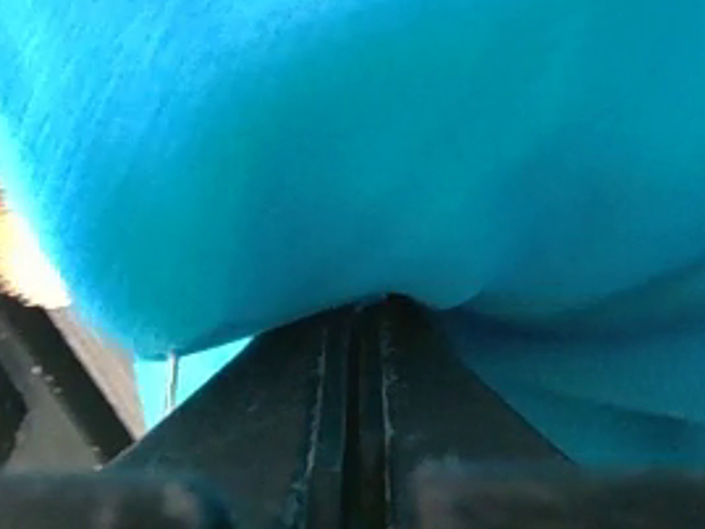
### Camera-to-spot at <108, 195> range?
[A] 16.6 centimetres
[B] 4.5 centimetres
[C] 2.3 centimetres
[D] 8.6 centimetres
[D]

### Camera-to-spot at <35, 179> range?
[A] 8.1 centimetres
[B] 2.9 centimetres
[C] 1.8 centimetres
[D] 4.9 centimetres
[A]

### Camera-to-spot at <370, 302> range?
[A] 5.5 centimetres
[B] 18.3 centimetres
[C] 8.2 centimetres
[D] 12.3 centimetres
[D]

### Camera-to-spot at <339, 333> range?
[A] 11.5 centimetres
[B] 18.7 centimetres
[A]

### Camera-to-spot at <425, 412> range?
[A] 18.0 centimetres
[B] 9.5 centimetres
[B]

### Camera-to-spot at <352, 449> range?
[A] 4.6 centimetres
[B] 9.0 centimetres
[B]

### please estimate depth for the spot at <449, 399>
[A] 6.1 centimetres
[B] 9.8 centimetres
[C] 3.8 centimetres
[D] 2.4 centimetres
[B]

